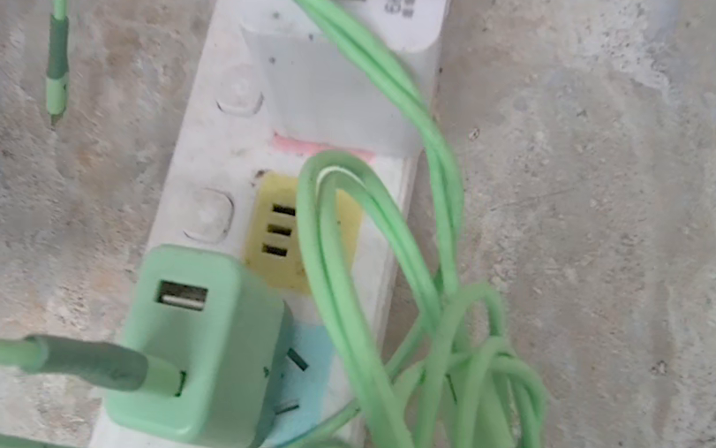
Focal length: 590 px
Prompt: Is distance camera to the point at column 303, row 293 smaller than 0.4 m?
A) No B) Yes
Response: B) Yes

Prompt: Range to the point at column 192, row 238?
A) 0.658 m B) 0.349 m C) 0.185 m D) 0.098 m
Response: C) 0.185 m

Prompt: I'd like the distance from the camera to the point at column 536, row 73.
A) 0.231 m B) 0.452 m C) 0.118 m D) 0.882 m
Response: A) 0.231 m

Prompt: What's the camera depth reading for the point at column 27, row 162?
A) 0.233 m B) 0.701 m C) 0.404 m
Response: A) 0.233 m

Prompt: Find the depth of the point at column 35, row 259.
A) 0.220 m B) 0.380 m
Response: A) 0.220 m

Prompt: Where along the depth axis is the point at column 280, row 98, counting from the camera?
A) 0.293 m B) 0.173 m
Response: B) 0.173 m

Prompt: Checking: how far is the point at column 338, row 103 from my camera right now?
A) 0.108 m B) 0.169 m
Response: B) 0.169 m

